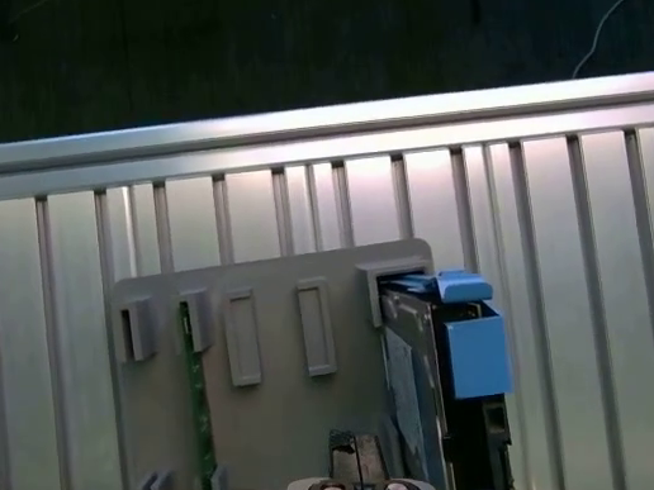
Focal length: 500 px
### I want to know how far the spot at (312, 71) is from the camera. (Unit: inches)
45.6 inches

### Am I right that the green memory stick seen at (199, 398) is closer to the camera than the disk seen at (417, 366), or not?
No

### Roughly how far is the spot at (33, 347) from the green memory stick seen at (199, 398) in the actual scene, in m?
0.120 meters

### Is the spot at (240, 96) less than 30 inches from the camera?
No

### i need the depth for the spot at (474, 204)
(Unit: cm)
33.3 centimeters

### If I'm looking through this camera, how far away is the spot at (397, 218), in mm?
331 millimeters

